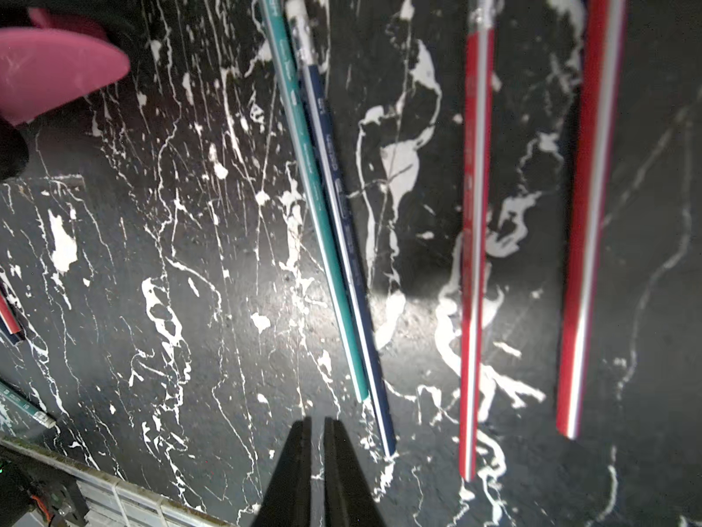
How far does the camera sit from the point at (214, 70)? 0.118 metres
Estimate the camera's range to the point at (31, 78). 0.100 metres
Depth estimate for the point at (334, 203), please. 0.118 metres
